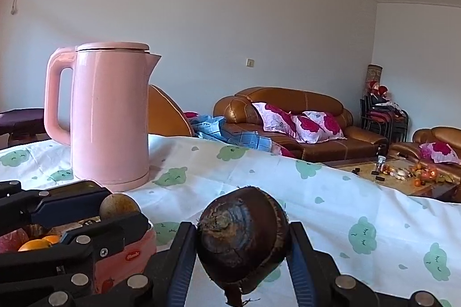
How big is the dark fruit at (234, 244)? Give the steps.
Physical size: about 4.1 cm
Opposite edges: (208, 274), (275, 199)
Size in pixels = sqrt((275 - 208)^2 + (274 - 199)^2) = 101 px
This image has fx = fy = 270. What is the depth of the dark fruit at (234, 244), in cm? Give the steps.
Distance from the camera = focal length * physical size / size in pixels = 270 * 4.1 / 101 = 11.0 cm
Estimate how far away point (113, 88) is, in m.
0.353
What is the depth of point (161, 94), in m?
1.458
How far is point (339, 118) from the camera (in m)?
3.393
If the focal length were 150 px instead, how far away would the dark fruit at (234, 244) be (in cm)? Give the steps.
Distance from the camera = focal length * physical size / size in pixels = 150 * 4.1 / 101 = 6.1 cm
